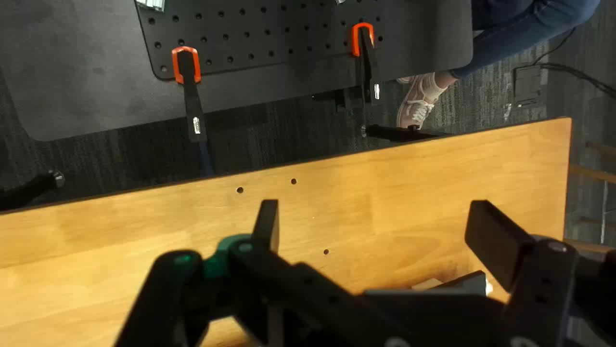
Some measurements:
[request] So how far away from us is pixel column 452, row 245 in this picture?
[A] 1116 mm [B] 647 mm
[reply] B
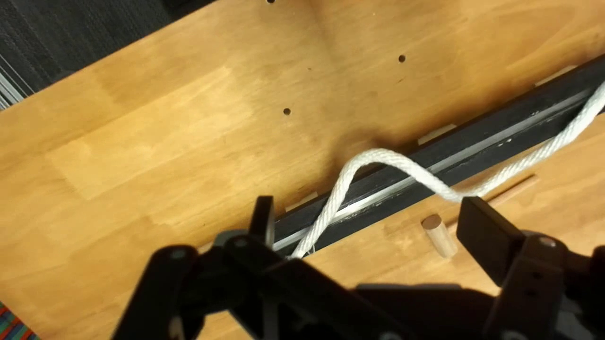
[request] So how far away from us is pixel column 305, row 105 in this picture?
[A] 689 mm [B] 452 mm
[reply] B
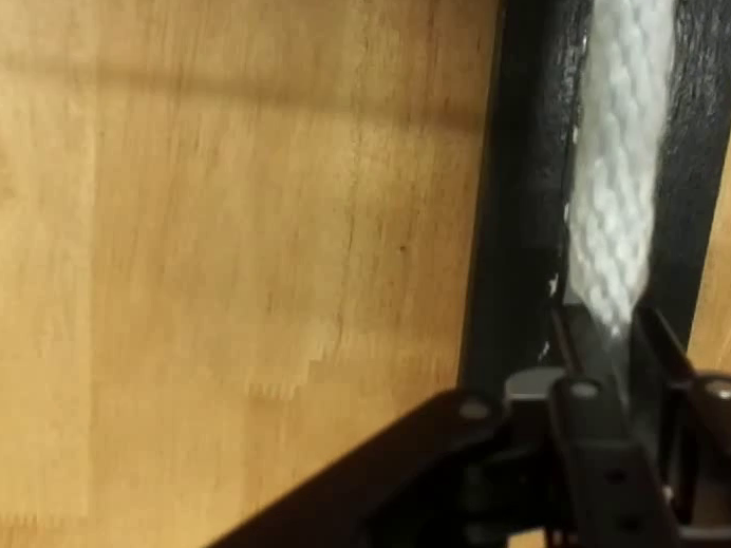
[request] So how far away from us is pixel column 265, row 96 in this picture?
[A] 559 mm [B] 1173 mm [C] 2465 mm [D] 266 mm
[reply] D
